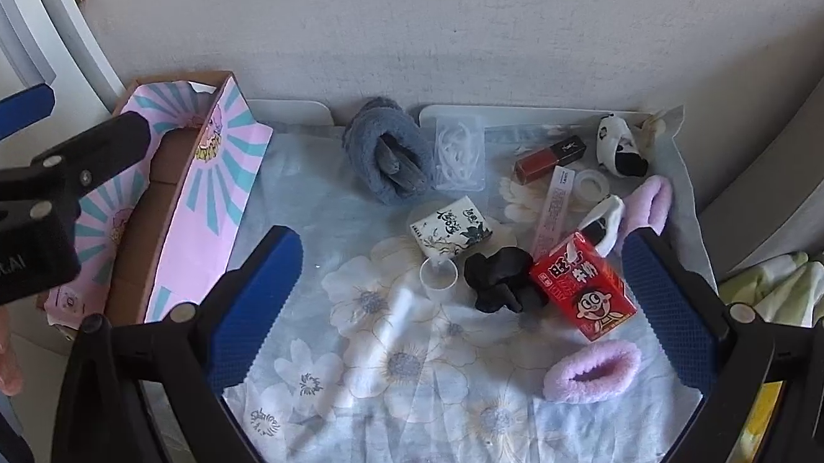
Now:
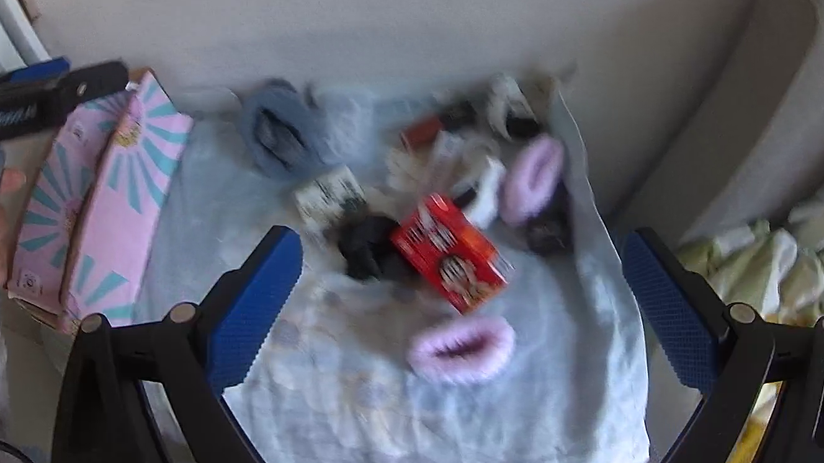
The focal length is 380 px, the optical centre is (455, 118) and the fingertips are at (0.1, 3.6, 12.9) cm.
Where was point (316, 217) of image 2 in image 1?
[438, 248]
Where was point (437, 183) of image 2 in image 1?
[556, 216]
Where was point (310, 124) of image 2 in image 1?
[427, 149]
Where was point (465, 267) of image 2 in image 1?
[601, 298]
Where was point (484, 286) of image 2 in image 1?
[617, 315]
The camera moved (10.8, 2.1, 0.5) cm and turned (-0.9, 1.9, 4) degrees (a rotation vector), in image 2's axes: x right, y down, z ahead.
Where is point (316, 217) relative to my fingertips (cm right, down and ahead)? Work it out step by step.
Match in image 1: (438, 248)
Lens distortion: too large to triangulate
Depth by eye ≈ 31.8 cm
Right of the camera ≈ -12.6 cm
Down from the camera ≈ 9.0 cm
Offset = (right, down, depth) − fingertips = (-12.6, 9.0, 31.8) − (0.1, 3.6, 12.9) = (-12.7, 5.4, 18.9) cm
Between the fingers? no
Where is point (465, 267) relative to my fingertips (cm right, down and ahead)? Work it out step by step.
Match in image 1: (601, 298)
Lens distortion: too large to triangulate
Depth by eye ≈ 25.7 cm
Right of the camera ≈ 0.7 cm
Down from the camera ≈ 10.7 cm
Offset = (right, down, depth) − fingertips = (0.7, 10.7, 25.7) − (0.1, 3.6, 12.9) = (0.6, 7.1, 12.8) cm
Between the fingers? no
